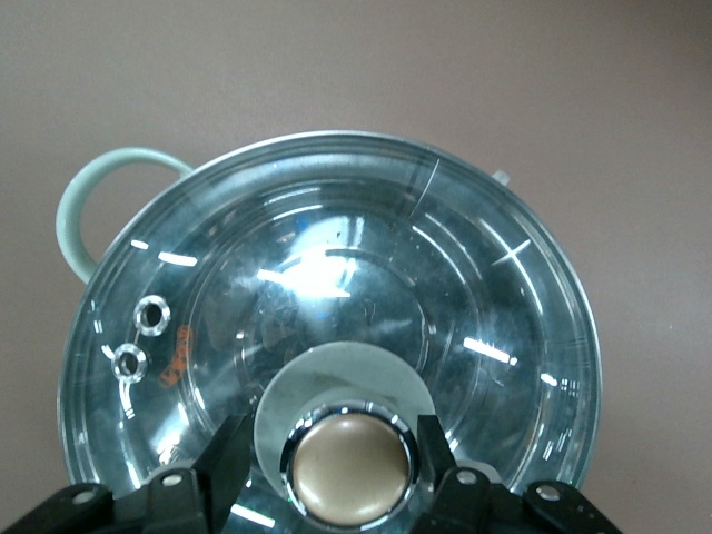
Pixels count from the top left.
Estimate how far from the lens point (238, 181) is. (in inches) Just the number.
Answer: 7.2
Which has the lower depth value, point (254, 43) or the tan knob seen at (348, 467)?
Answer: tan knob seen at (348, 467)
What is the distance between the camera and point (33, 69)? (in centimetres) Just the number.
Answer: 29.6
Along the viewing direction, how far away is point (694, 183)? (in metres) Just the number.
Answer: 0.349
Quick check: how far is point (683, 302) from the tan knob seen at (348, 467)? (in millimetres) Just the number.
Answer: 353
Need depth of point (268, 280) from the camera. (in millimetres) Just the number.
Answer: 219
